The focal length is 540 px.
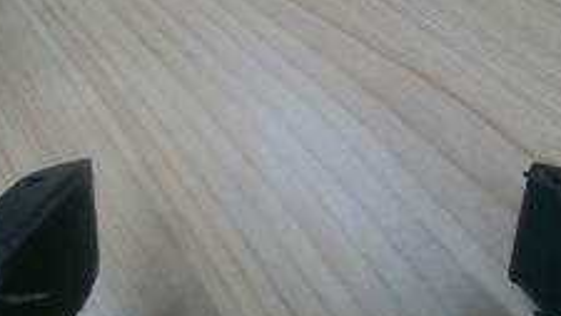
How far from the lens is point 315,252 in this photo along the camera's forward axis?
118mm

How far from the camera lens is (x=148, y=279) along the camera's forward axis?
0.381 feet

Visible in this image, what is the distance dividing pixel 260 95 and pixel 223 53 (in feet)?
0.065

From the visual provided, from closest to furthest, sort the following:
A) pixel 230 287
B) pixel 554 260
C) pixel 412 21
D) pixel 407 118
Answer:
pixel 554 260 → pixel 230 287 → pixel 407 118 → pixel 412 21

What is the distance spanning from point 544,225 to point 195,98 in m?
0.091

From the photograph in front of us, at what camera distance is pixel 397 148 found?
133 mm

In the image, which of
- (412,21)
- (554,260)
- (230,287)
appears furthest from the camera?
(412,21)

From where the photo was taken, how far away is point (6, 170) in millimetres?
135

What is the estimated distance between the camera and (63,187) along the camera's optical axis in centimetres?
8.2

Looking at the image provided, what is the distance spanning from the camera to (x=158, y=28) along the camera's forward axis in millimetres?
162

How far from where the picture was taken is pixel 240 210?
125mm

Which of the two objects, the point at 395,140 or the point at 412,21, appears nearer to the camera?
the point at 395,140

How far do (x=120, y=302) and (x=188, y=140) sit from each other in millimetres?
44

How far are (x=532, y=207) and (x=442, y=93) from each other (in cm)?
5.7

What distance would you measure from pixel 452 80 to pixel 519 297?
0.194 feet

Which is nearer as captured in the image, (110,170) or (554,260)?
(554,260)

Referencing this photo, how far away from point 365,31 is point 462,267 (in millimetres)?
74

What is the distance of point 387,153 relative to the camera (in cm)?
13.2

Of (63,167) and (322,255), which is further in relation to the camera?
(322,255)

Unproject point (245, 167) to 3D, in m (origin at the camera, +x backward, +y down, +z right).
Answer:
(-0.132, 0.003, -0.009)

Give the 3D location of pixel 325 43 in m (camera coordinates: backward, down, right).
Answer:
(-0.155, -0.032, 0.012)

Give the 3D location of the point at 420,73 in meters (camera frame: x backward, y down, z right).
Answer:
(-0.146, -0.022, 0.037)

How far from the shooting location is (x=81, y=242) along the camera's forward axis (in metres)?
0.087
